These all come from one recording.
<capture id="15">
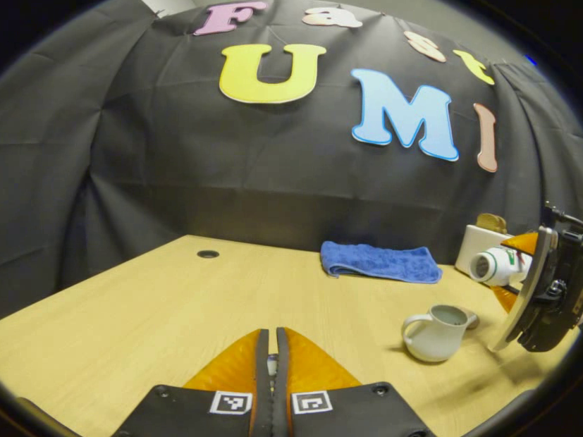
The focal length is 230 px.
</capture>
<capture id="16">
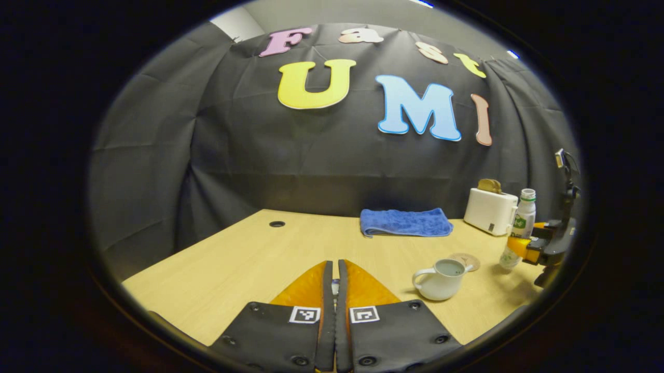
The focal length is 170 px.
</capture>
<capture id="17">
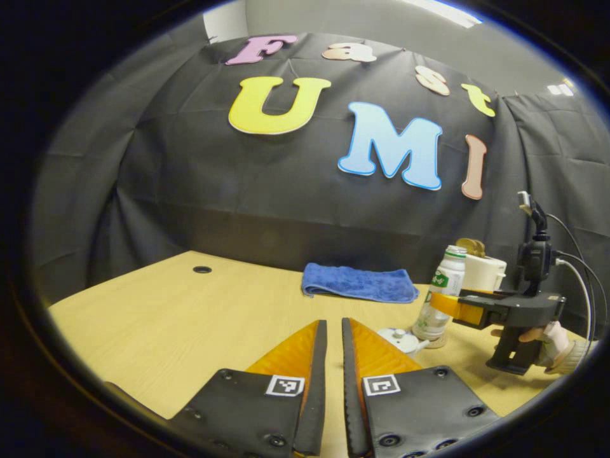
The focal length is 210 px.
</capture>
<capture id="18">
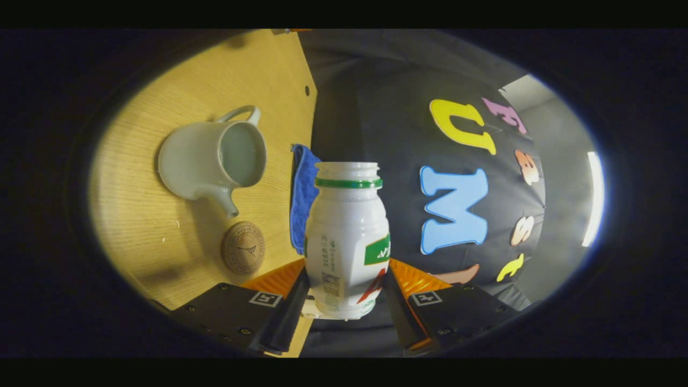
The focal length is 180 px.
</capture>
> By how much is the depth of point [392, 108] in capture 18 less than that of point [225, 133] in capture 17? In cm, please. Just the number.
8.5
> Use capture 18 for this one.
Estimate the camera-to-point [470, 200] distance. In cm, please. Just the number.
49.0
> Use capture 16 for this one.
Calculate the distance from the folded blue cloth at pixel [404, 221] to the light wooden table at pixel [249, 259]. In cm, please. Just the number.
50.9
